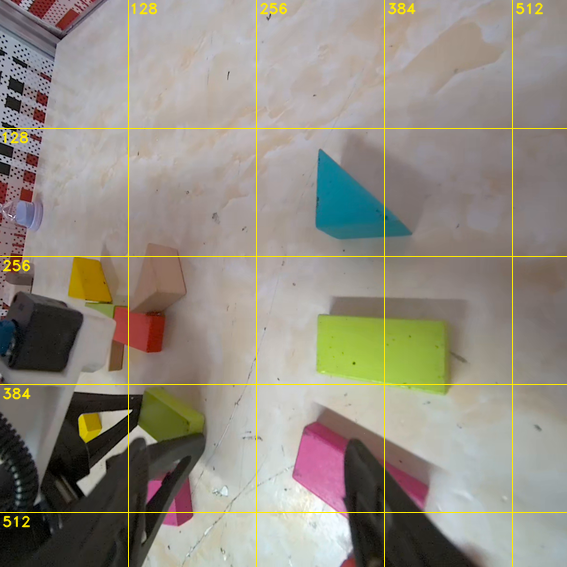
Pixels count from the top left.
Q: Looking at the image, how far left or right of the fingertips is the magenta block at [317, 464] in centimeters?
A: right by 4.0 cm
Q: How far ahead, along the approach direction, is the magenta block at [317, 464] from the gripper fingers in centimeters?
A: ~4.7 cm
